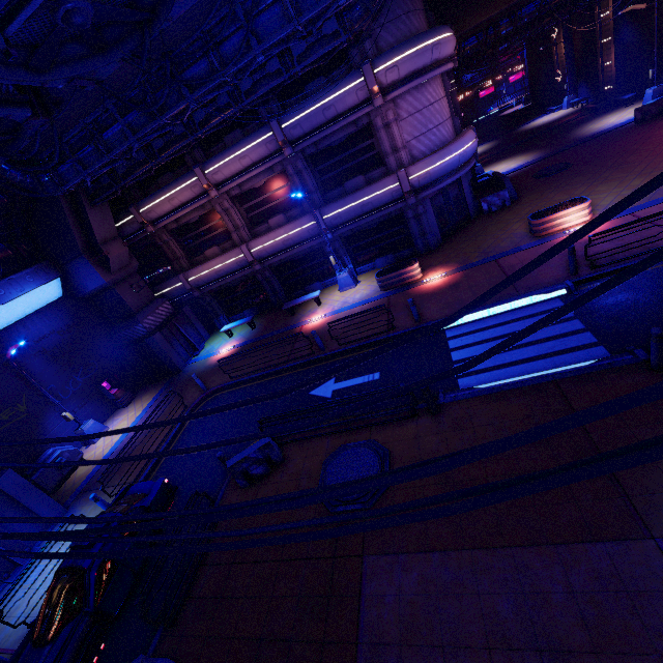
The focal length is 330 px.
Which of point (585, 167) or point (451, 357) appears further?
point (585, 167)

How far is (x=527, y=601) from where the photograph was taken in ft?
17.4

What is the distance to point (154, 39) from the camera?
1156 cm

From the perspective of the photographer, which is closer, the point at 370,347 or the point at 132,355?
the point at 370,347

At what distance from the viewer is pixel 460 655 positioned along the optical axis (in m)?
5.15

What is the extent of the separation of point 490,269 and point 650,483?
1007cm

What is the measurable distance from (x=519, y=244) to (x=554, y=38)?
3451 centimetres

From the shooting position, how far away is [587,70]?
102 feet

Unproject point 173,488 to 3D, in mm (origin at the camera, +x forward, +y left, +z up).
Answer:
(10523, 5015, -4982)

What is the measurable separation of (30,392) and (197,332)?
9.19m

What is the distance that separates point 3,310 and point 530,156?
3486 cm

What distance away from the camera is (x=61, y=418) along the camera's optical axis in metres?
17.5

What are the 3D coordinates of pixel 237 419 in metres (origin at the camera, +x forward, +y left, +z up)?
(13.81, 3.91, -3.65)

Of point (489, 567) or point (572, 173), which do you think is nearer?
point (489, 567)

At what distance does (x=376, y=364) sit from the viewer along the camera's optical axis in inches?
500

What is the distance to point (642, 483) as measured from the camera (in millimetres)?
5910

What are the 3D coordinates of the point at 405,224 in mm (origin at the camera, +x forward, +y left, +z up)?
(18875, -4217, 6105)

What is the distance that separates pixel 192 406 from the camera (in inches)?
635

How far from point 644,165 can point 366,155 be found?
13403 mm

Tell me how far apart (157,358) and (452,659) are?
800 inches

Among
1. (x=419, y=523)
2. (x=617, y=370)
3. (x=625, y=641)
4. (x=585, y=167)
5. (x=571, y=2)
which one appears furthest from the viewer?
(x=571, y=2)

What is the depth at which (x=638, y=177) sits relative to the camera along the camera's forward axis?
1523 centimetres

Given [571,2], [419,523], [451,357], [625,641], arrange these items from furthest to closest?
[571,2]
[451,357]
[419,523]
[625,641]
